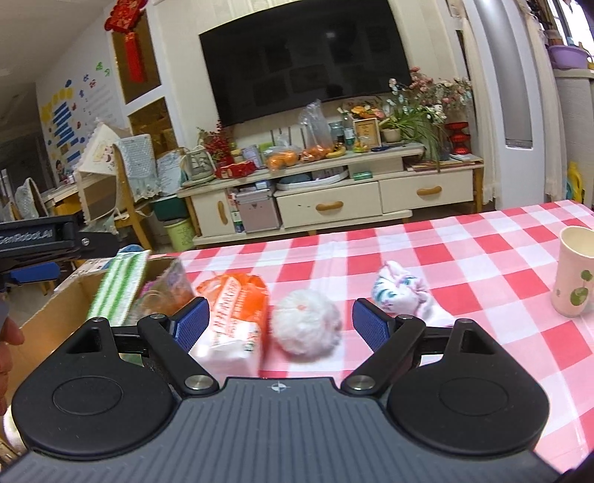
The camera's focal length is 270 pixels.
Based on this photo, what's the distance between pixel column 149, row 119 and the orange-and-white soft pack seen at column 234, row 320? Answer: Around 80.3 inches.
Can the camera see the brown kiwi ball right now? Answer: No.
Pixel column 459, row 104 or pixel column 119, row 117: which one is farther away from the camera? Answer: Pixel column 119, row 117.
Give the 3D distance separating pixel column 362, row 38 and pixel column 204, row 36. Answer: Around 37.7 inches.
Where in the image do you see a white fluffy ball, and how far from the camera (in inches)? Answer: column 306, row 321, 9.4 inches
Locate any box and estimate the distance from the camera (inches). Answer: column 71, row 297, 12.4 inches
Need depth of the red-and-white checked table seen at column 464, row 253 from the camera. Answer: Around 12.9 inches.
